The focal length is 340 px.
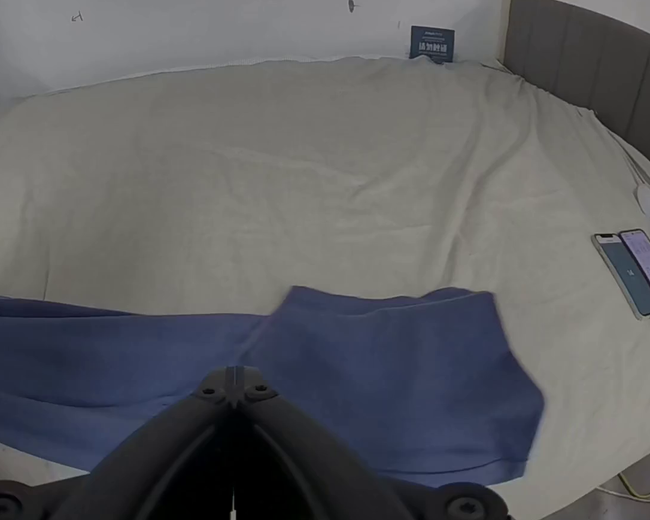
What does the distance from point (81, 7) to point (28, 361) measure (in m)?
1.259

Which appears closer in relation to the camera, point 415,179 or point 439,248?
point 439,248

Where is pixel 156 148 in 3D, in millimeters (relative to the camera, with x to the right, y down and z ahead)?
(-277, -187, 497)

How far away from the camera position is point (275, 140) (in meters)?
0.523

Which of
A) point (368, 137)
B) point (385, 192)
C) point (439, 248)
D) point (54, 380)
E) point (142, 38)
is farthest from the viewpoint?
point (142, 38)

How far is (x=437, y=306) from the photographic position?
0.320 m

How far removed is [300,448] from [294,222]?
33.2 cm

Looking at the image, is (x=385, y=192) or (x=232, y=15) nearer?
(x=385, y=192)

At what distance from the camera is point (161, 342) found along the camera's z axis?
10.42 inches

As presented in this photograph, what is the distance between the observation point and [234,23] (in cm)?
92.4

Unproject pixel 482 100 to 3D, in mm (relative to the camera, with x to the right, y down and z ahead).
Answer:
(400, -361, 718)

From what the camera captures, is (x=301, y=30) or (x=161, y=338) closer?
(x=161, y=338)

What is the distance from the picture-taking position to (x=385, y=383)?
26.5 centimetres

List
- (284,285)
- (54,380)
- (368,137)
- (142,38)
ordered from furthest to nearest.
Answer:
(142,38)
(368,137)
(284,285)
(54,380)

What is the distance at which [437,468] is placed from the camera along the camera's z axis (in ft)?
0.722

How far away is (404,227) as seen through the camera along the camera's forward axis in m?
0.397

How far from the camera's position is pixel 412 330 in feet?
0.983

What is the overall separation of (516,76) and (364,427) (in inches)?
45.81

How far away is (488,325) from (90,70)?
55.55 inches

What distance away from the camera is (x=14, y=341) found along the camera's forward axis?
0.218 meters

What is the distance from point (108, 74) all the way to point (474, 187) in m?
1.258

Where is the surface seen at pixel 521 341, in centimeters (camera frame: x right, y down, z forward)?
(19.6, 8.0, 30.0)

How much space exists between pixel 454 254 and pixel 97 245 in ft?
1.356
